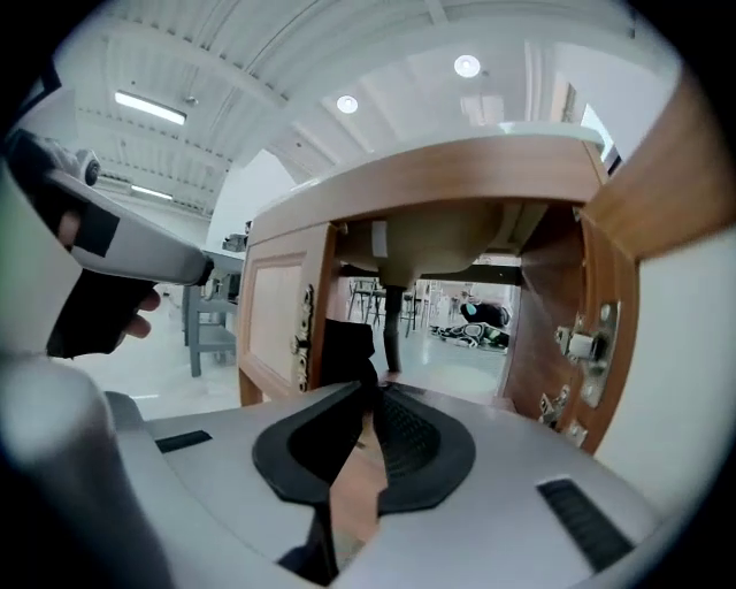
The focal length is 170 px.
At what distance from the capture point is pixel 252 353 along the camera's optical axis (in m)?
0.293

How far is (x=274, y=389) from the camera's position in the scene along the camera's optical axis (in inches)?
9.47

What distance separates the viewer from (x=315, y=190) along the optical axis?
0.222m

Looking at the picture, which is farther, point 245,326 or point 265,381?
point 245,326

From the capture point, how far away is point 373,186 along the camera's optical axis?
16.9 cm

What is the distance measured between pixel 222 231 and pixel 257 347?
3.126 metres

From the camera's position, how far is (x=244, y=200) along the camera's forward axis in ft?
8.358

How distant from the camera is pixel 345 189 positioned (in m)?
0.189

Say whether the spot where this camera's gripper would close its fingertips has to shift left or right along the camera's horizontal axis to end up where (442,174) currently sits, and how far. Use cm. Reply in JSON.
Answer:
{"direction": "right", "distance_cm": 7.3}

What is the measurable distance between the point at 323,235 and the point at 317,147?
7.513 meters

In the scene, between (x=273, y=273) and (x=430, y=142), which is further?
(x=273, y=273)

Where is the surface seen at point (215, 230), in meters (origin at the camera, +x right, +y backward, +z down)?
(-2.397, -2.099, -1.040)

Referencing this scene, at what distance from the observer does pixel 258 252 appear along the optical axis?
0.984 feet

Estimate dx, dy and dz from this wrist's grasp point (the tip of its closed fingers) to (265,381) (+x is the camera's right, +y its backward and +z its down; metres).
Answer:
(-0.173, -0.151, 0.093)

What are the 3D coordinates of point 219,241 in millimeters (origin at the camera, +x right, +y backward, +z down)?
(-2385, -2191, -893)

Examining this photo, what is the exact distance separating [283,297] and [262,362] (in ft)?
0.437

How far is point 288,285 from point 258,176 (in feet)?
13.372

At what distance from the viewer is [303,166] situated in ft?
19.518

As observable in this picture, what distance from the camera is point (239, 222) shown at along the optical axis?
2.539 m

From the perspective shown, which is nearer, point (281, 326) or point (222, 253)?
point (281, 326)

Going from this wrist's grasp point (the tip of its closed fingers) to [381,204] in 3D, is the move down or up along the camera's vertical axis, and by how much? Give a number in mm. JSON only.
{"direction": "up", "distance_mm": 146}

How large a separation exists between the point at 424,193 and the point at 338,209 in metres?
0.102

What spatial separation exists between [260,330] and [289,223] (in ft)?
0.626

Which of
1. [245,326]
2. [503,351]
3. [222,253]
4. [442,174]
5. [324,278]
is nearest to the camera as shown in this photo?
[442,174]

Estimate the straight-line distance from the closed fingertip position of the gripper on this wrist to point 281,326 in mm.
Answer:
184

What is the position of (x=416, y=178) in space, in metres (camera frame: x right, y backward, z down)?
(0.045, -0.143, -0.112)

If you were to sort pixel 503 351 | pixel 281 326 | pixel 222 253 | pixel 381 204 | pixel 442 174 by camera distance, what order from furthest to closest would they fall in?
pixel 503 351 > pixel 222 253 > pixel 281 326 > pixel 381 204 > pixel 442 174
